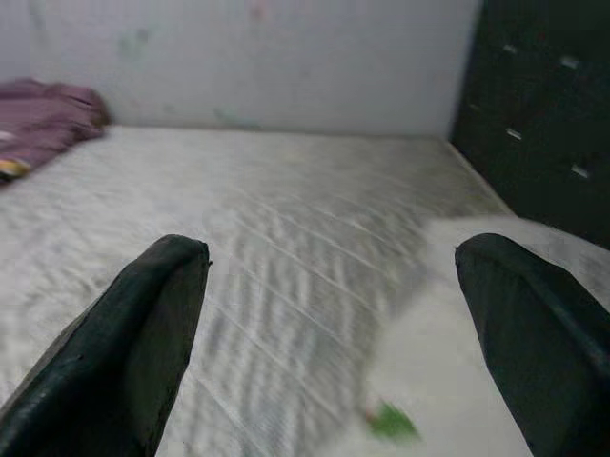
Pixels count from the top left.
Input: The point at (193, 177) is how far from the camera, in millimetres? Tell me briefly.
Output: Roughly 1029mm from the viewpoint.
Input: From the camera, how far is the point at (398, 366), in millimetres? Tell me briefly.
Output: 397mm from the camera.
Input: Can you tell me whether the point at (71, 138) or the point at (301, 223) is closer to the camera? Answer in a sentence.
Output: The point at (301, 223) is nearer the lens.
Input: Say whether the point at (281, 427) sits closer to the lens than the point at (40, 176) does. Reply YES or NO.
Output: YES
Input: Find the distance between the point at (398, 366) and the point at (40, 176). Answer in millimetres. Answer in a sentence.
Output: It comes to 1031mm.
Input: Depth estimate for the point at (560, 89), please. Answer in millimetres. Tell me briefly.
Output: Roughly 772mm from the viewpoint.
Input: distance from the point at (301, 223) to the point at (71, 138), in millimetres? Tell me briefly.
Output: Close to 818mm.
